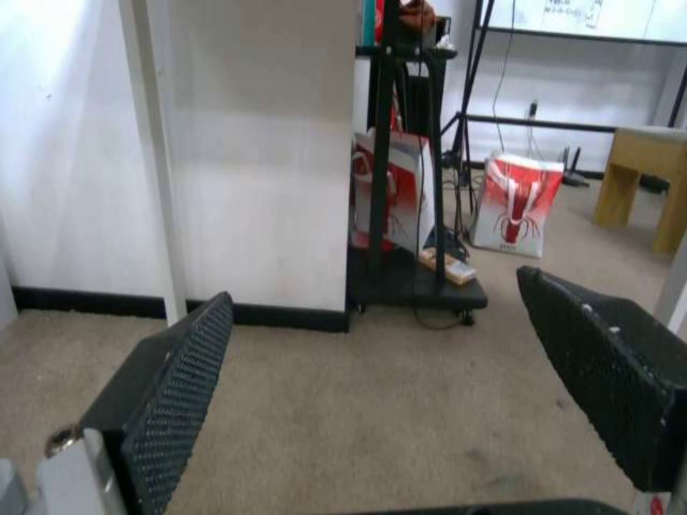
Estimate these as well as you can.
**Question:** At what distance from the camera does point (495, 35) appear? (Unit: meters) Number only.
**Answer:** 2.590

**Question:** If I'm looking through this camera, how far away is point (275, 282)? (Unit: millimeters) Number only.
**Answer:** 929

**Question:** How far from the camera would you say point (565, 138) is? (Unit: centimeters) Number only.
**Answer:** 275.0

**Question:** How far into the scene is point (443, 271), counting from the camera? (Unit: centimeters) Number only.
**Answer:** 104.9

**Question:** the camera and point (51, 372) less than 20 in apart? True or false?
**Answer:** false

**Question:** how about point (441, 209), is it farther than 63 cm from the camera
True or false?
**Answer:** true

